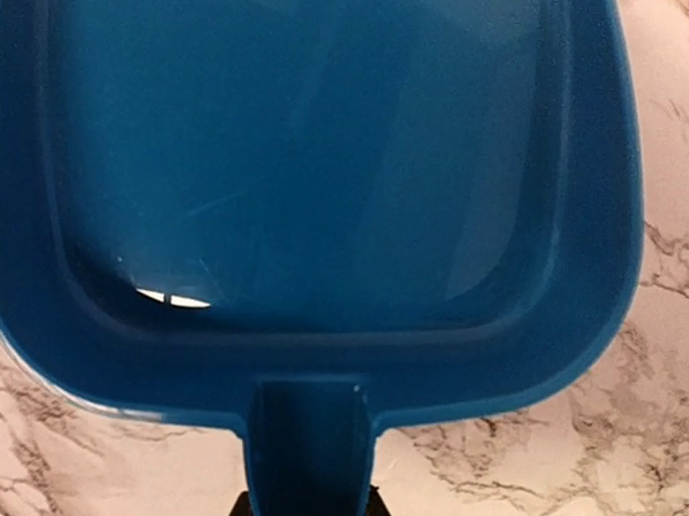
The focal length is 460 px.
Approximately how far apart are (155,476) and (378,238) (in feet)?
0.380

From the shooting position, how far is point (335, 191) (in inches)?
4.32

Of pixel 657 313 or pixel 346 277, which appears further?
pixel 657 313

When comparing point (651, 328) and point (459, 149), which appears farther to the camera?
point (651, 328)

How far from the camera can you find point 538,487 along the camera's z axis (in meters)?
0.156

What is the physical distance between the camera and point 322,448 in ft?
0.230

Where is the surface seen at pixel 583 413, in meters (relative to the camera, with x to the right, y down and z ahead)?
(0.092, 0.057, 0.154)

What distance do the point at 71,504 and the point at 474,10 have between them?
0.219m

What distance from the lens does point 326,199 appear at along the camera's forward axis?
10.9cm

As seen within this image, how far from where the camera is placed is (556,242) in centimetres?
10.2

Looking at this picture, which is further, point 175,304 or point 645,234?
point 645,234

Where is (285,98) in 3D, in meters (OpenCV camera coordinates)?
(-0.014, -0.040, 0.110)

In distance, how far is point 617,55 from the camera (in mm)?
82

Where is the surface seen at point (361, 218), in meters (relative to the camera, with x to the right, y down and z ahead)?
(0.004, -0.009, 0.110)

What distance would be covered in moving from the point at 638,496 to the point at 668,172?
0.139m

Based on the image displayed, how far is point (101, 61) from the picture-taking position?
0.334 feet

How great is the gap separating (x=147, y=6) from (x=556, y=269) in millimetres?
122

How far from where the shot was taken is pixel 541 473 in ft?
0.509

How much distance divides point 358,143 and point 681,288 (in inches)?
5.66

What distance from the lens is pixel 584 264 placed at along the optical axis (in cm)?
8.9

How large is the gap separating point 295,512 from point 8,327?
0.059 meters
